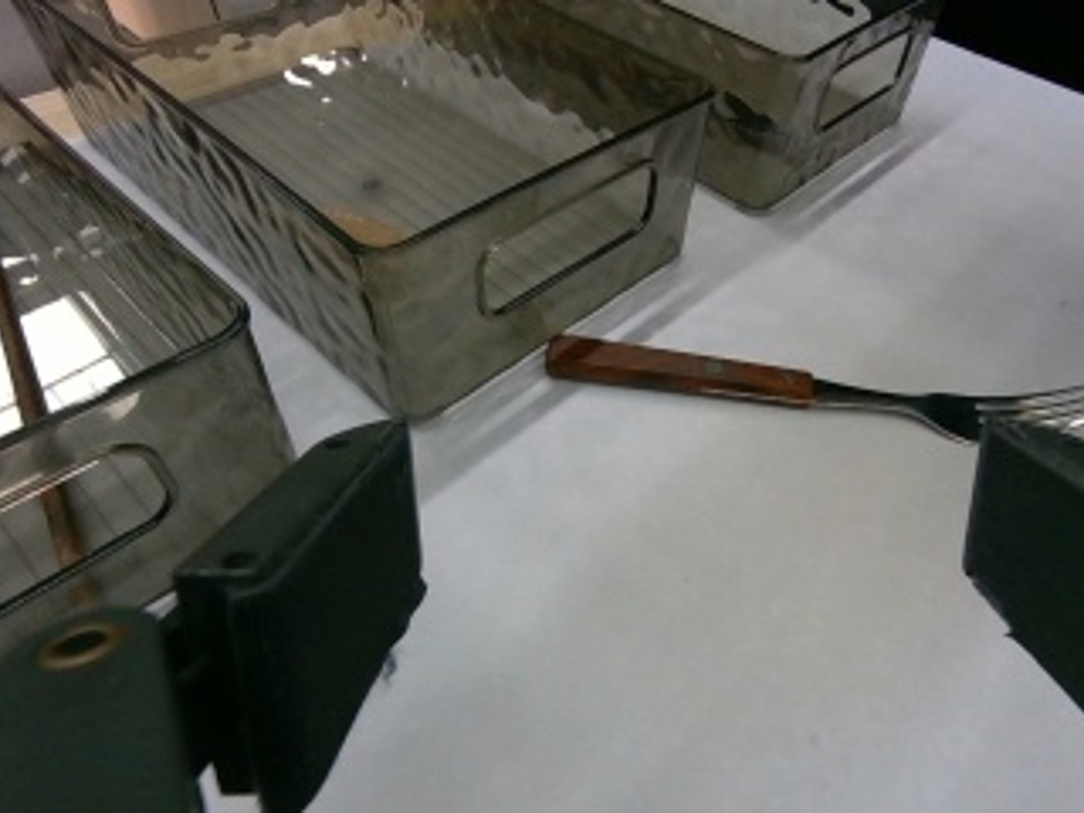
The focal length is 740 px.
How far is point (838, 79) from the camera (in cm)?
34.2
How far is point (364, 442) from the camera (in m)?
0.089
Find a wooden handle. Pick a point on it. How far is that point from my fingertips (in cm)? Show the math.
Where the fingertips would meet: pixel (699, 455), depth: about 11.4 cm
Wooden handle: pixel (584, 360), depth: about 27.0 cm
Ahead = object depth - fingertip depth = 27.0 - 11.4 = 15.6 cm
Right of the fingertips: about -2.9 cm
Down from the fingertips: about -2.4 cm
Straight-line distance = sqrt(ahead^2 + right^2 + down^2) = sqrt(15.6^2 + (-2.9)^2 + (-2.4)^2) = 16.0 cm
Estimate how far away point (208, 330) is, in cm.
21.0
